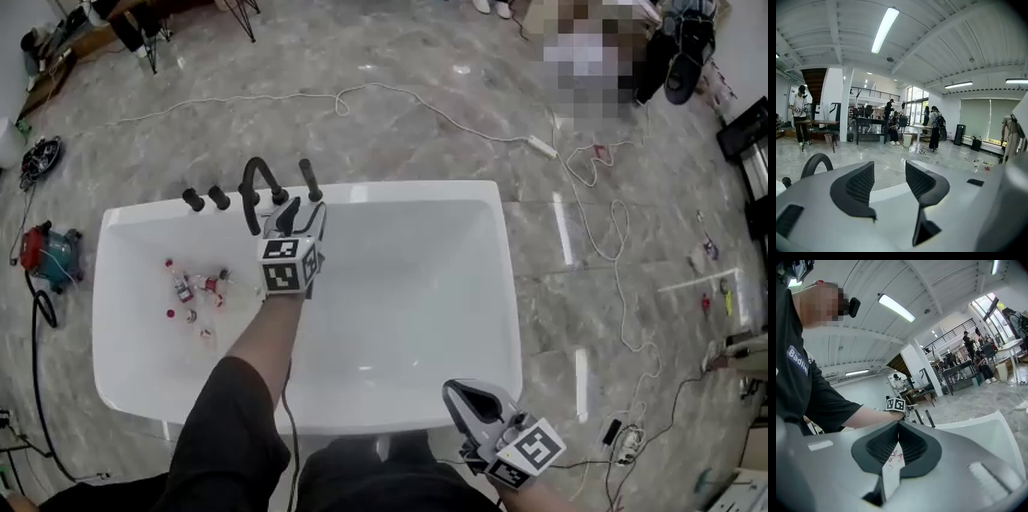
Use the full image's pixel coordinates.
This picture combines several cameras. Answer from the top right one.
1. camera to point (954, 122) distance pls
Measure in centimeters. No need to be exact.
About 419 centimeters.
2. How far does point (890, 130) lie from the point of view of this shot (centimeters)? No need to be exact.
About 297 centimeters.
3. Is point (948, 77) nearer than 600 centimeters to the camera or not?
Yes.
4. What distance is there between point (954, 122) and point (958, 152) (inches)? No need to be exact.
About 89 inches.
